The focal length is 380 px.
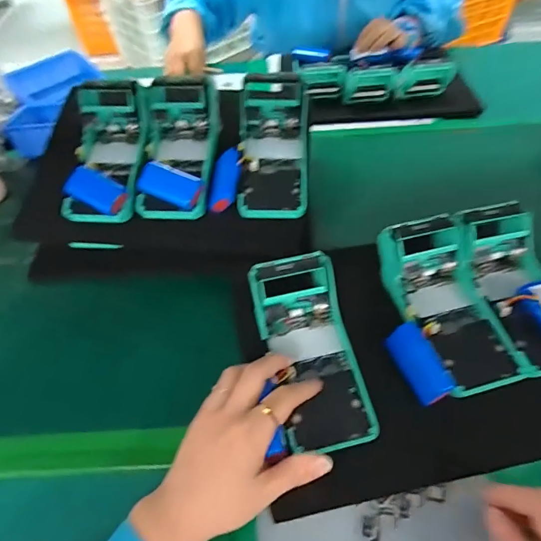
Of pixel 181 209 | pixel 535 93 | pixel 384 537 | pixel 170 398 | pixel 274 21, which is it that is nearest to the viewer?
pixel 384 537

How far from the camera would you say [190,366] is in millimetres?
535

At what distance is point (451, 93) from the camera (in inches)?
26.09

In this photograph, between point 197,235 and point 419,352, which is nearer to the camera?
point 419,352

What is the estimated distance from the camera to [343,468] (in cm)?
32.5

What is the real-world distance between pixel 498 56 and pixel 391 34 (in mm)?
982

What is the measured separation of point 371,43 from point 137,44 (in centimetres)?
163.6

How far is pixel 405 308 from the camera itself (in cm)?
37.5

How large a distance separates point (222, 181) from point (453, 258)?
0.26m

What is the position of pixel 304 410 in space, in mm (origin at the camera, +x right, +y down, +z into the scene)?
(29, 120, 327)

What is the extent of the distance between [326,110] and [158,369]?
523 millimetres

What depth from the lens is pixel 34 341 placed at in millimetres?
466

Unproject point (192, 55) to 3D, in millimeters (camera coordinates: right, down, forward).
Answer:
(-146, -401, 713)

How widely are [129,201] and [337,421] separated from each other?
32.1 cm

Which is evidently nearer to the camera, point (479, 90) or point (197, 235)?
point (197, 235)

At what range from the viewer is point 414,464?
0.33 meters

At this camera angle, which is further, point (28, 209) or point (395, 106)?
point (395, 106)

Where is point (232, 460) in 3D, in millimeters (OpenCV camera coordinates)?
(-28, 138, 278)

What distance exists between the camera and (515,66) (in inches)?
53.67

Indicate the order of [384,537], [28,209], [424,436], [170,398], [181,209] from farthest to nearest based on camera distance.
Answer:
[170,398] > [28,209] > [181,209] > [424,436] > [384,537]

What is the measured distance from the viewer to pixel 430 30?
771mm

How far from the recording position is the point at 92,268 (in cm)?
49.3

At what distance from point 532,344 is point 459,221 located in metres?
0.13
